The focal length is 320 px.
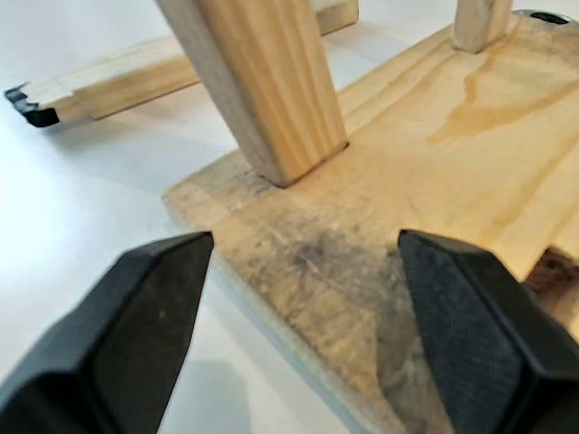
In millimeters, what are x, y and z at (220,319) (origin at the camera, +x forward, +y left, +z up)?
(117, 26, -38)

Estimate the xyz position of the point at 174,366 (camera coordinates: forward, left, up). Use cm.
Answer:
(7.5, 2.8, -3.6)

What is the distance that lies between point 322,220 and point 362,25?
0.211m

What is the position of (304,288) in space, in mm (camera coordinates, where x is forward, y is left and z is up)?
(94, -4, -21)

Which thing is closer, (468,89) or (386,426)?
(386,426)

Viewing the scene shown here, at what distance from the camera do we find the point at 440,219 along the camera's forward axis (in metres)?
0.107

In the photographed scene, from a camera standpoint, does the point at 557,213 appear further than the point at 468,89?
No

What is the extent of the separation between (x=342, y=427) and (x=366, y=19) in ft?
0.916

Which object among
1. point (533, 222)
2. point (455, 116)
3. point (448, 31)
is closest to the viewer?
point (533, 222)

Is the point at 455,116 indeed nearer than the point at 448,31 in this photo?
Yes

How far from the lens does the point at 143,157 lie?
17.1cm

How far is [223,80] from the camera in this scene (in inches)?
4.11

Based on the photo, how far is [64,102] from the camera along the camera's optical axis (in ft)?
0.600

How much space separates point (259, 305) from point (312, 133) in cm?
7.2

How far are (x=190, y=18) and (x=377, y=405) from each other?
114 millimetres

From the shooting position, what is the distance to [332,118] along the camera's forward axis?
133mm

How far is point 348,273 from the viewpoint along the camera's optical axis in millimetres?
96

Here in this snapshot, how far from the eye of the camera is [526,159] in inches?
4.72

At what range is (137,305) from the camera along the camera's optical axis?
0.197 feet

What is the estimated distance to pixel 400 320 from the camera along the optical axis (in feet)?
0.292

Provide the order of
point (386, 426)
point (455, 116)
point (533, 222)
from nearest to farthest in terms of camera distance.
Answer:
point (386, 426) → point (533, 222) → point (455, 116)

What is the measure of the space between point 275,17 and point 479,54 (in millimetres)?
140

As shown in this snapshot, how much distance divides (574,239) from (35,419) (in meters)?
0.147
